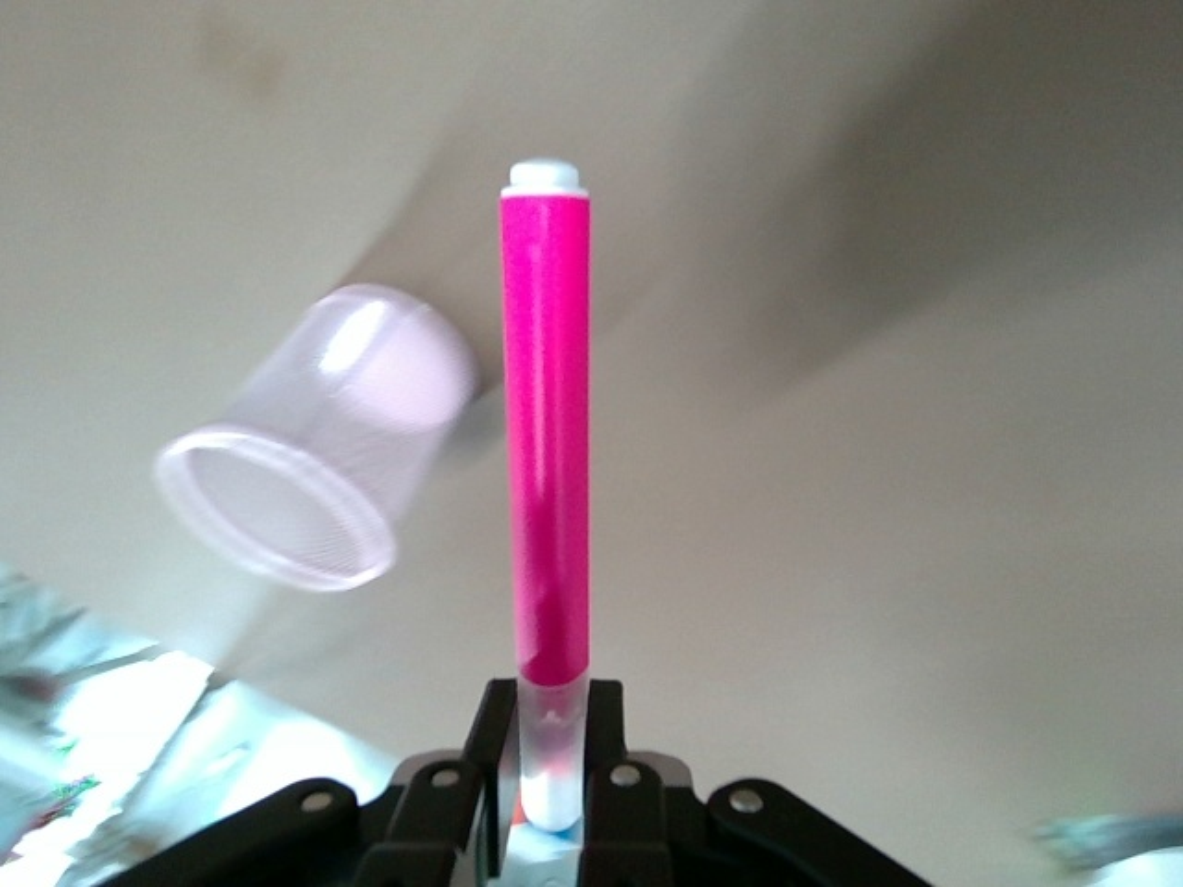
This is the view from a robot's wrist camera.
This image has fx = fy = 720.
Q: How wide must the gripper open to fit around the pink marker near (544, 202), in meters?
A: 0.013 m
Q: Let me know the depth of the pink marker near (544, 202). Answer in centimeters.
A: 9.8 cm
